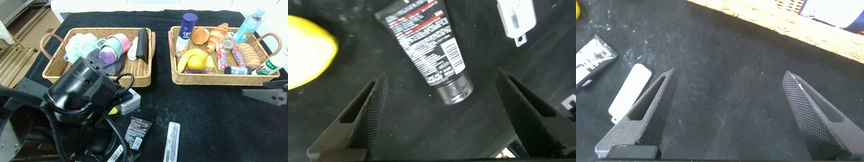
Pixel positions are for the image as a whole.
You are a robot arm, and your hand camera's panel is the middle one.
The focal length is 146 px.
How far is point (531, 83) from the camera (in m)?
0.244
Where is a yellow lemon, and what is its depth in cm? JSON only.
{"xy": [308, 56], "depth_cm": 12.0}
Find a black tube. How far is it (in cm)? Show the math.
Pixel: (427, 49)
Endpoints: (412, 62), (452, 31)
Size in the image = sqrt((452 - 412)^2 + (62 - 31)^2) = 51 px
Physical size ≈ 5.5 cm
Depth = focal length * physical size / size in the image = 146 * 5.5 / 51 = 15.7 cm
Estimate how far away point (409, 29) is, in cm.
15.6
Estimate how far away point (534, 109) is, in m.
0.078
